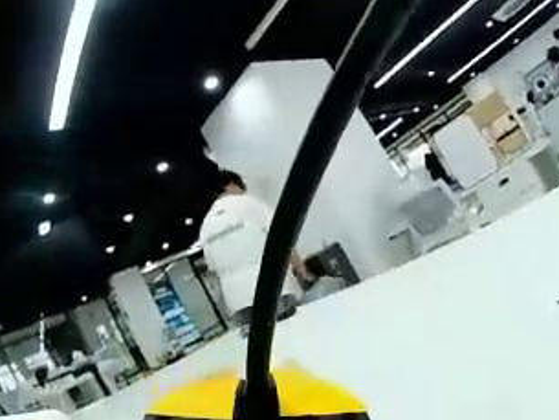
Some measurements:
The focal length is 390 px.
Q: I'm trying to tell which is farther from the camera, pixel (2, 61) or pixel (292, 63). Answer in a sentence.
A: Of pixel (2, 61) and pixel (292, 63), the one with the larger depth is pixel (292, 63).
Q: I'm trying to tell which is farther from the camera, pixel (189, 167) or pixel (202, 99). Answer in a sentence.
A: Of pixel (189, 167) and pixel (202, 99), the one with the larger depth is pixel (189, 167).
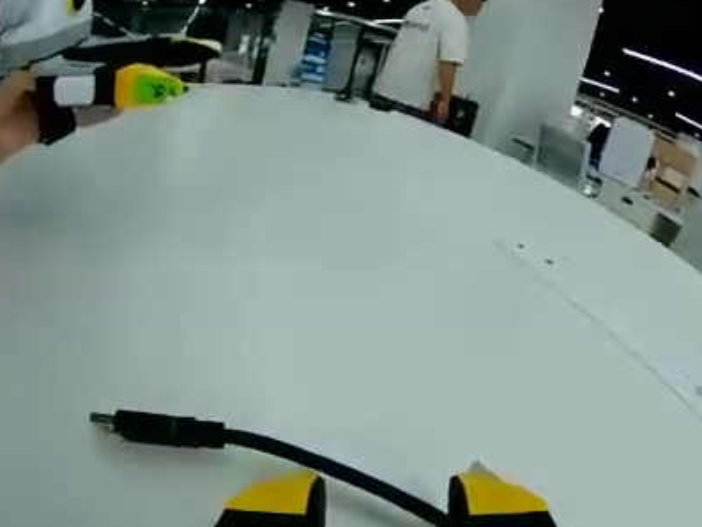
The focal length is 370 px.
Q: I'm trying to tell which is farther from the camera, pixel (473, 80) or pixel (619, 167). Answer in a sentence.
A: Of pixel (473, 80) and pixel (619, 167), the one with the larger depth is pixel (473, 80).
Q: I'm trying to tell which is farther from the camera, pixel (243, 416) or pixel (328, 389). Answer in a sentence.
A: Of pixel (243, 416) and pixel (328, 389), the one with the larger depth is pixel (328, 389).
